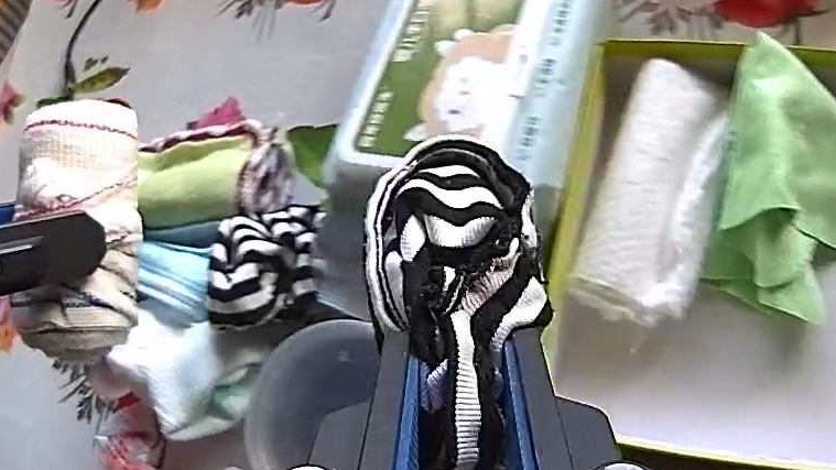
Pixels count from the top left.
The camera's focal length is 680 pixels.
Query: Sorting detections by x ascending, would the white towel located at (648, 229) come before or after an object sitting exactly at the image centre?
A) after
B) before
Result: A
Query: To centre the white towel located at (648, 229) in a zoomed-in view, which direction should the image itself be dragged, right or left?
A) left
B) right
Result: A
